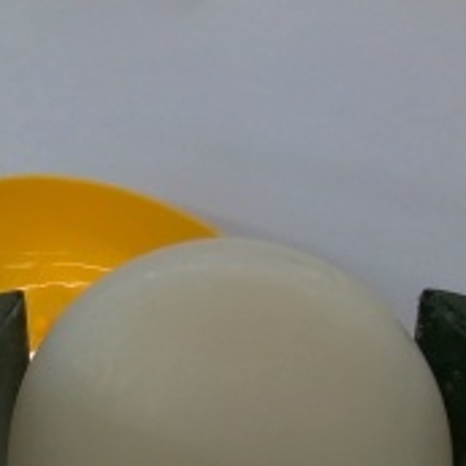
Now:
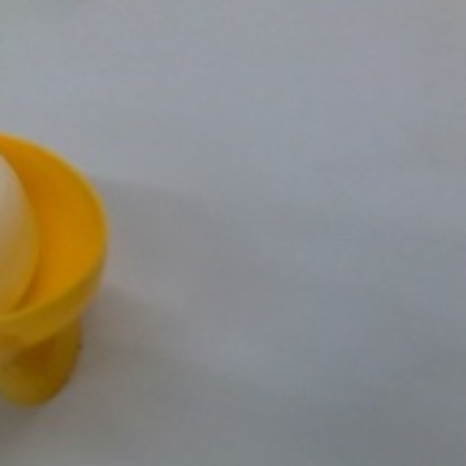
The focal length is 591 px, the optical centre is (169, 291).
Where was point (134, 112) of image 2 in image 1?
[260, 144]
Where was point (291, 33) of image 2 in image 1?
[431, 64]
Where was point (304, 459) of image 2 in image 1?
out of view
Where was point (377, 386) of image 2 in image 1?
out of view
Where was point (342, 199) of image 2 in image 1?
out of view
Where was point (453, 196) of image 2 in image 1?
out of view
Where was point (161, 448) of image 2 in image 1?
out of view
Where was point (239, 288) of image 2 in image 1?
hidden
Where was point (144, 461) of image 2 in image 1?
out of view
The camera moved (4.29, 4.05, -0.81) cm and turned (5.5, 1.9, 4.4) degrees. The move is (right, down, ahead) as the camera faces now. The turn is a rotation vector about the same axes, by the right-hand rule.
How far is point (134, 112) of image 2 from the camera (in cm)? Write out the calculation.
In image 1: (260, 144)
Lens distortion: small
Without the rotation = (260, 144) rotated by (-5.5, -1.9, -4.4) degrees = (229, 198)
Shift in x = 229 − 134 = 95 px
Pixels from centre = 229 − 169 = 60 px
Depth = (focal length × move right − pixels from centre × move ahead) ÷ shift = (591 × 4.29 − 60 × (-0.81)) ÷ 95 = (2535.39 − (-48.6)) ÷ 95 = 2583.99 ÷ 95 = 27.2 cm
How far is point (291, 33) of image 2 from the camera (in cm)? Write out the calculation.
In image 1: (431, 64)
Lens distortion: small
Without the rotation = (431, 64) rotated by (-5.5, -1.9, -4.4) degrees = (385, 112)
Shift in x = 385 − 291 = 94 px
Pixels from centre = 385 − 169 = 216 px
Depth = (focal length × move right − pixels from centre × move ahead) ÷ shift = (591 × 4.29 − 216 × (-0.81)) ÷ 94 = (2535.39 − (-174.96)) ÷ 94 = 2710.35 ÷ 94 = 28.8 cm
